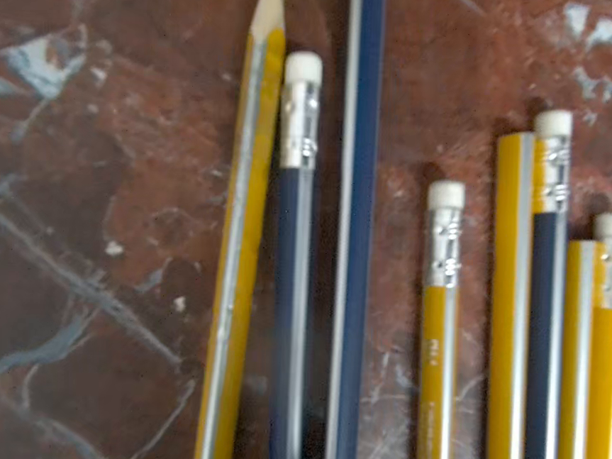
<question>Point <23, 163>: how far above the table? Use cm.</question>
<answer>Roughly 0.0 cm</answer>
